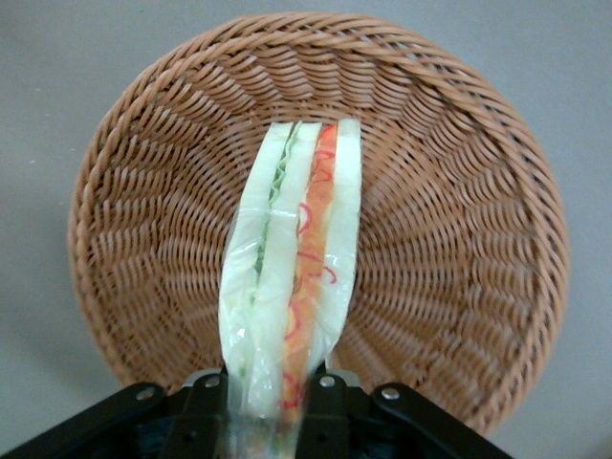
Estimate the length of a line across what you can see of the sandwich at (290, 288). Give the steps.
Physical span ≈ 5.3 cm
Edge pixels: (221, 279), (351, 296)
Span in the image = sqrt((351 - 221)^2 + (296 - 279)^2) = 131 px
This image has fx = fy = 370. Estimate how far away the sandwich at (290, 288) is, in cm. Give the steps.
Depth = focal length * physical span / span in the image = 370 * 5.3 / 131 = 15.0 cm
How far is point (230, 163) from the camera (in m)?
0.25
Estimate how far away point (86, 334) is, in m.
0.31
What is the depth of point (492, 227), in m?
0.22
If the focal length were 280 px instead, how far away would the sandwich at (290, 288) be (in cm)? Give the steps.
Depth = focal length * physical span / span in the image = 280 * 5.3 / 131 = 11.3 cm
